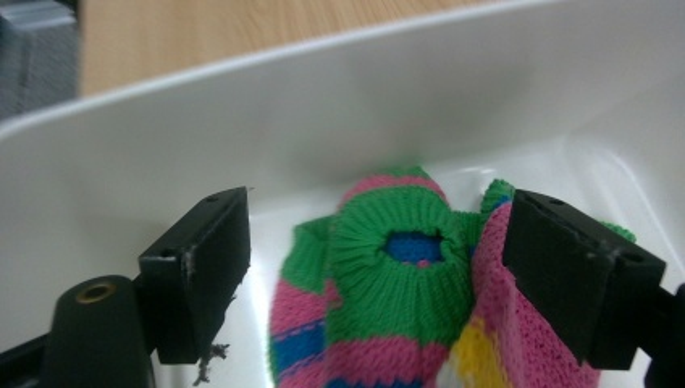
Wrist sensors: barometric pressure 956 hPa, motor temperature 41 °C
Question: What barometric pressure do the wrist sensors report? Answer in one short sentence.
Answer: The barometric pressure is 956 hPa.

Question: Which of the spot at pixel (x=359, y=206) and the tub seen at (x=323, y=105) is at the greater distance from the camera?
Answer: The spot at pixel (x=359, y=206).

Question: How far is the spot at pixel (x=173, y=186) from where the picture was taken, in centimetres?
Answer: Roughly 15.3 cm.

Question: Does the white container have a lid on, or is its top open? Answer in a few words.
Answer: Its top is open.

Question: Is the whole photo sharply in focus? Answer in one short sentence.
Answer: No, the photo is somewhat soft, and the background at the top is blurry.

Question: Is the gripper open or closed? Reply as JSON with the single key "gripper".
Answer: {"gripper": "open"}

